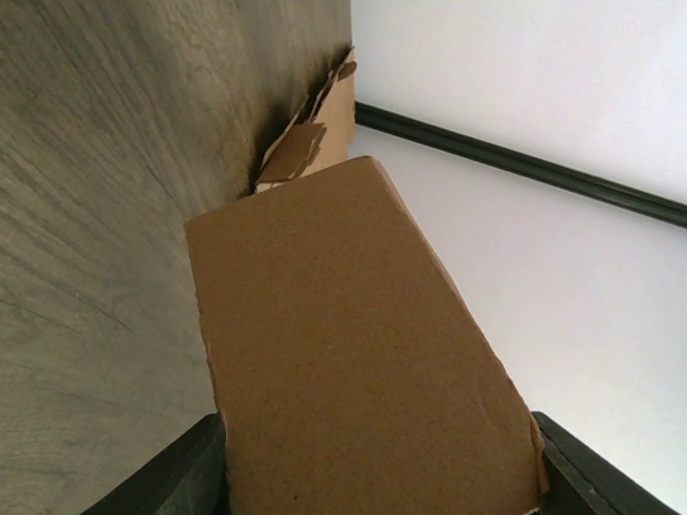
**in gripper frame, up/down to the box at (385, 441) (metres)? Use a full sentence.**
According to the wrist camera, the box at (385, 441) sits relative to the claw's center line at 0.009m up.

